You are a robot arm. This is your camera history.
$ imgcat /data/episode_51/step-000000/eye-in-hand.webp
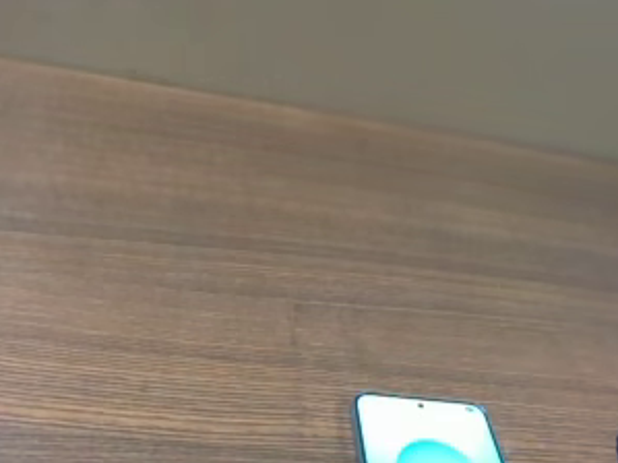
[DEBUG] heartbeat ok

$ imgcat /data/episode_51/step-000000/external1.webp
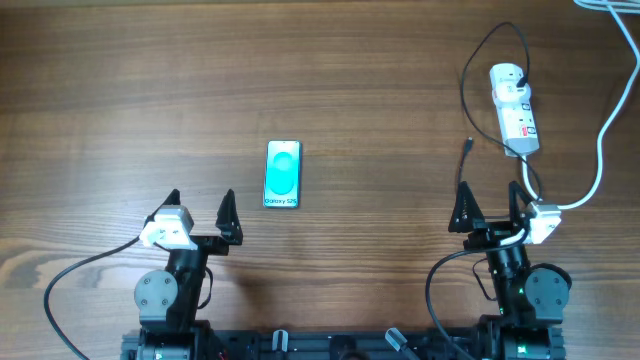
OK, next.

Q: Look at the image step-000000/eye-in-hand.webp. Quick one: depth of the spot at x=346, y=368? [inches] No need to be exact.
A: That's 14 inches.
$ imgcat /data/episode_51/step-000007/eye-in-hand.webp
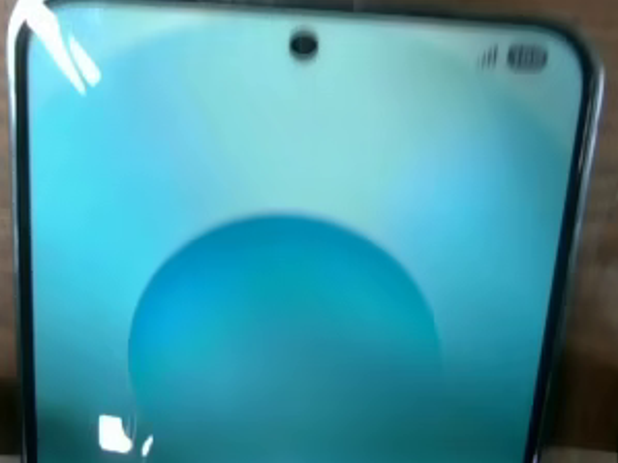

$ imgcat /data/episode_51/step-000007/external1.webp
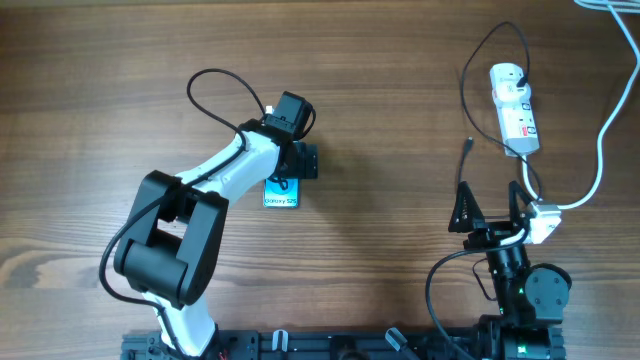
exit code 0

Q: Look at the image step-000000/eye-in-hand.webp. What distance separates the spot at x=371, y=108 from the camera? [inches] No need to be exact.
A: Depth: 25 inches.
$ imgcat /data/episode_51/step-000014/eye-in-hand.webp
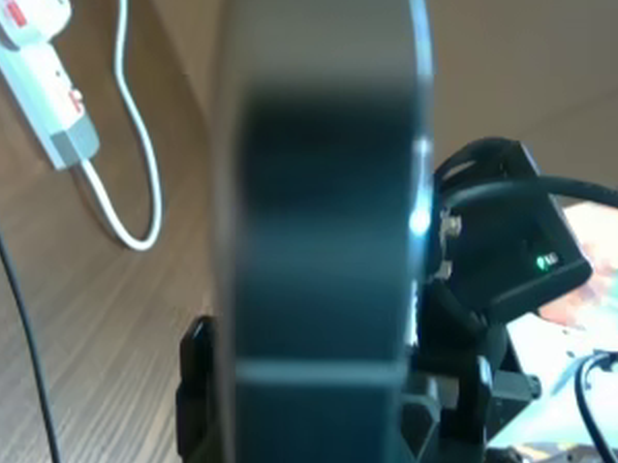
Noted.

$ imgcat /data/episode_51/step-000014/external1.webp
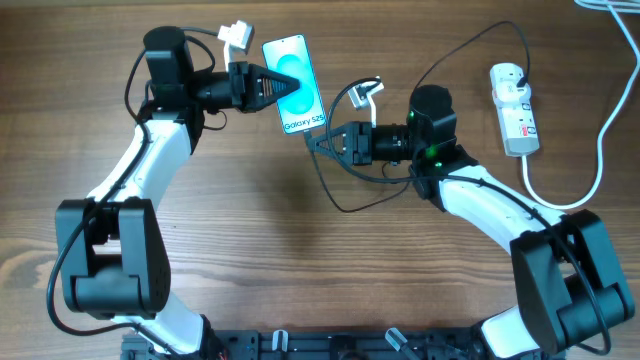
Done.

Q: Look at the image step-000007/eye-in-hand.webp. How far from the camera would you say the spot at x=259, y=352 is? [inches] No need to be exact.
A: 4 inches.
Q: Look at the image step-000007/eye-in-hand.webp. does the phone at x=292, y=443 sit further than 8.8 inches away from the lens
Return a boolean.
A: False
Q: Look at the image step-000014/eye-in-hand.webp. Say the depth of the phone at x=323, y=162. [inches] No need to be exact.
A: Close to 2 inches.
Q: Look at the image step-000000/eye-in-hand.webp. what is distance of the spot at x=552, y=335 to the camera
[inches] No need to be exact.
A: It's 17 inches away.
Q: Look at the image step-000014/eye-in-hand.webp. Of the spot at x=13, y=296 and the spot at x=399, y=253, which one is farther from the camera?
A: The spot at x=13, y=296, I'd say.
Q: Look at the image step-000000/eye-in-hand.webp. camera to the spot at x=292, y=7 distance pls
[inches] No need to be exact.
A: It's 23 inches away.
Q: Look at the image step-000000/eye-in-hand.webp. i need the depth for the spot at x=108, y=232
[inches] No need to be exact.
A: It's about 16 inches away.
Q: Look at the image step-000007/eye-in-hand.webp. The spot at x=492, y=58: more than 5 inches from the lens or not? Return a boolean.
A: False
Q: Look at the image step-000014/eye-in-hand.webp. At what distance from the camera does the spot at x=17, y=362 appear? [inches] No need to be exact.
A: Roughly 17 inches from the viewpoint.
